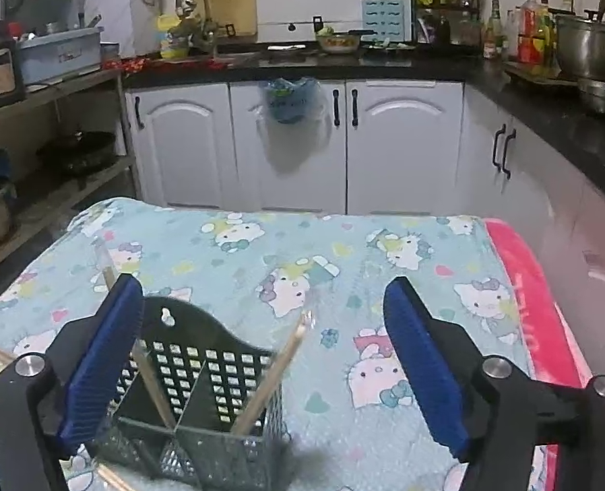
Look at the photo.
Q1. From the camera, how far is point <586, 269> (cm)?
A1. It's about 53.5 cm away.

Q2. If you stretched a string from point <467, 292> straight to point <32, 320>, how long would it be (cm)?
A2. I'd say 59.0 cm.

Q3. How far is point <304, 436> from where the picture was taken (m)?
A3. Somewhere near 0.358 m.

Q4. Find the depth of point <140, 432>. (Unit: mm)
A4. 274 mm, roughly.

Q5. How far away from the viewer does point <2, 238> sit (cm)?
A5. 91.1 cm, roughly.

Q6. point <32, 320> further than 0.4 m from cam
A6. yes

